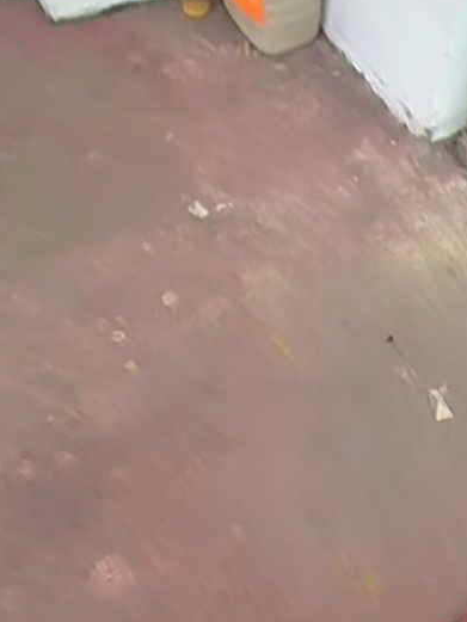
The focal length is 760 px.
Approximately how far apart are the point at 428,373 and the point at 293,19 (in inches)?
21.67

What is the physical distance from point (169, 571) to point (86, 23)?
82.3 cm

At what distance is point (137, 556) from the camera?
707mm

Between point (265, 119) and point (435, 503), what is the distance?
23.75 inches

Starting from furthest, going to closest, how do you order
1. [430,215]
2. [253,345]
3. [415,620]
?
[430,215] > [253,345] > [415,620]

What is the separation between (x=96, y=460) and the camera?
0.788 meters

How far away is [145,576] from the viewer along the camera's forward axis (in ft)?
2.284

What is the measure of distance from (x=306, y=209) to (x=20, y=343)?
385mm

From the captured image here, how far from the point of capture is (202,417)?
2.601 ft

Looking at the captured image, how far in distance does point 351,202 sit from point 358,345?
22.4 cm

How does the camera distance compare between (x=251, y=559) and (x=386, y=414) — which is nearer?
(x=251, y=559)

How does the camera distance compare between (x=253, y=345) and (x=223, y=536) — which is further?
(x=253, y=345)

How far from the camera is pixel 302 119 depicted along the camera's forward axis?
1.078 meters

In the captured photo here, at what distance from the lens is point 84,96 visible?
3.708 ft

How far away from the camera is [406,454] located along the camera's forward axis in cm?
75.7

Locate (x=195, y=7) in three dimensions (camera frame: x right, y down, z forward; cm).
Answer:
(-5.3, -43.7, 119.7)

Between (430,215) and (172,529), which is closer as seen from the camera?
(172,529)

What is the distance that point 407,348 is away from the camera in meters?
0.832

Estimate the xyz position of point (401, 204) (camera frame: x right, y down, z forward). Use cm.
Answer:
(21.1, -13.0, 96.5)

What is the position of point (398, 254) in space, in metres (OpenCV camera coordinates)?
(0.198, -0.065, 0.916)

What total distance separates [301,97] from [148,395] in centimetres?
50.9

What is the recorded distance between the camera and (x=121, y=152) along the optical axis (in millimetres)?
1097

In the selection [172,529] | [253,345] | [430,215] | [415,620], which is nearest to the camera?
[415,620]
